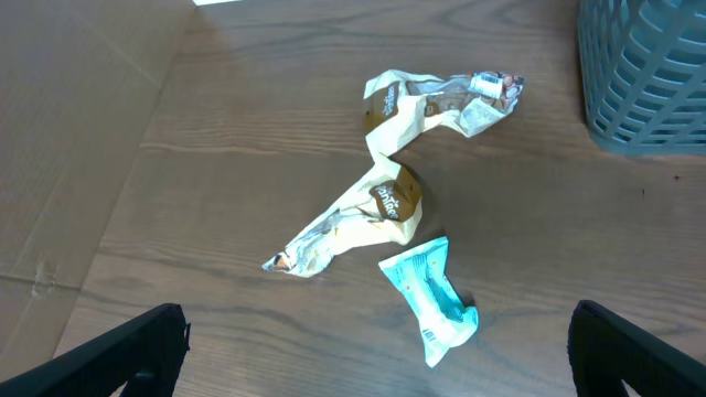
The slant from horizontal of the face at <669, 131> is 80°.
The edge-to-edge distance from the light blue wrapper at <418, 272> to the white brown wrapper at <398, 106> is 13.0 centimeters.
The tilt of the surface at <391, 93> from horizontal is 29°.
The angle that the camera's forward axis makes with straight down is 26°.
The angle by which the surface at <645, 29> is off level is 83°.
